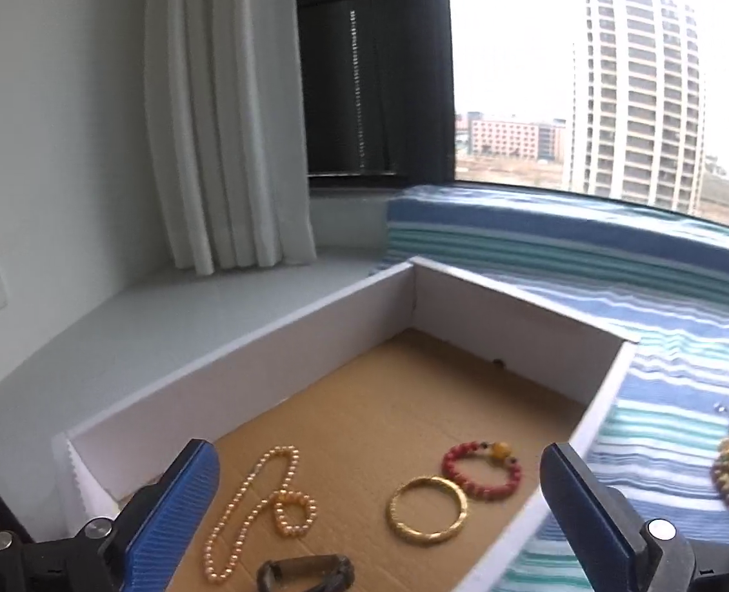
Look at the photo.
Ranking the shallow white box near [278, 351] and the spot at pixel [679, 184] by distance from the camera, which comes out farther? The spot at pixel [679, 184].
